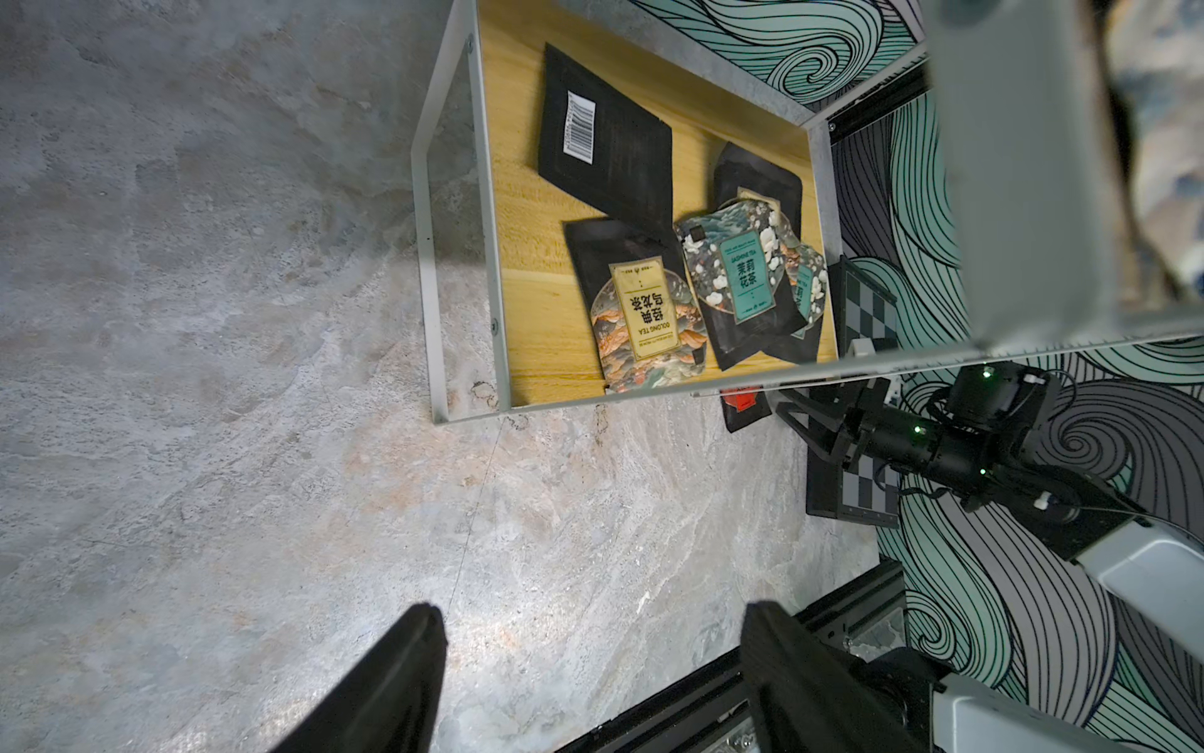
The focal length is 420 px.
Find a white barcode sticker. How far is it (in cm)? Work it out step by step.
Position in the image: (579, 121)
Endpoints: (577, 158), (581, 96)
Apparent size = sqrt((581 - 577)**2 + (158 - 96)**2) = 62 px
Physical size ~ 3.3 cm
Distance from the camera = focal length * physical size / apparent size = 420 * 3.3 / 62 = 22.4 cm
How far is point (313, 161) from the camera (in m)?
0.295
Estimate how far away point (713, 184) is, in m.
0.275
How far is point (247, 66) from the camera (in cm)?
27.9
